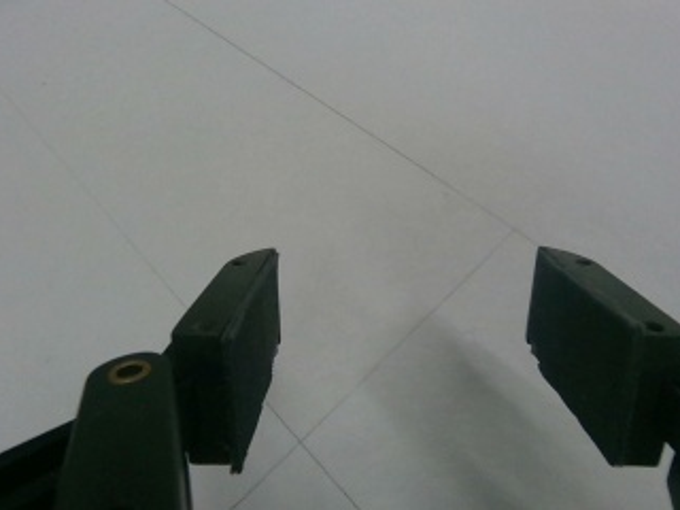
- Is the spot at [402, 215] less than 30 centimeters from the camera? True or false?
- True
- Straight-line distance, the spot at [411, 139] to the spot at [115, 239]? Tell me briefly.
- About 11.6 centimeters.
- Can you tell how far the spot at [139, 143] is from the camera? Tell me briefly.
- Roughly 19.4 centimeters from the viewpoint.
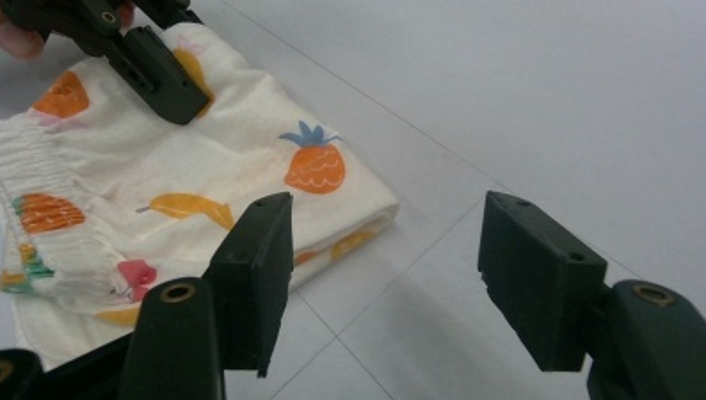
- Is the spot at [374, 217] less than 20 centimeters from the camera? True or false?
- True
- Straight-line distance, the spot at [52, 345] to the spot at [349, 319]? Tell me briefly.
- About 9.9 centimeters.
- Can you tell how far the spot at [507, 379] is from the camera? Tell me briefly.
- Roughly 12.6 centimeters from the viewpoint.
